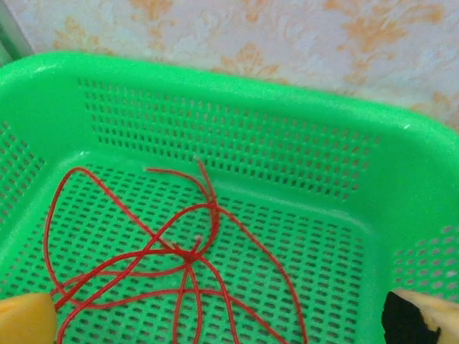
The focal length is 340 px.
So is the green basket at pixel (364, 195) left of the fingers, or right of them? right
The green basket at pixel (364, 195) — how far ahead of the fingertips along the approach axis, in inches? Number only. 6.5
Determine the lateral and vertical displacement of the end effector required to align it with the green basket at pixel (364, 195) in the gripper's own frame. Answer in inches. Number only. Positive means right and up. [4.6, -2.0]
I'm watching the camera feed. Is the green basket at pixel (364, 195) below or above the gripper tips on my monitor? above
